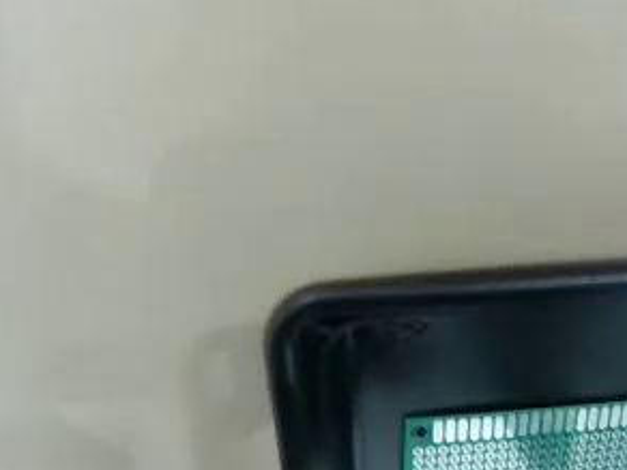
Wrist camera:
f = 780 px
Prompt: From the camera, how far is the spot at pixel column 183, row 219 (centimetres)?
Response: 13.5 centimetres

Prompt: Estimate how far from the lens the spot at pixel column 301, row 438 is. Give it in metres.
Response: 0.117 metres

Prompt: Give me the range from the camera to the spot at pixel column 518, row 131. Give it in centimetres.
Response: 13.0 centimetres

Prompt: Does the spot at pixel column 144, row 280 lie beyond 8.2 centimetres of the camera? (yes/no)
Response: yes

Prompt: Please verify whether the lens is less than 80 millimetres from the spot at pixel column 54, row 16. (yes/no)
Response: no

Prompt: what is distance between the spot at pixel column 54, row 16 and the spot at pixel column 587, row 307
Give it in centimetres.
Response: 11.1 centimetres

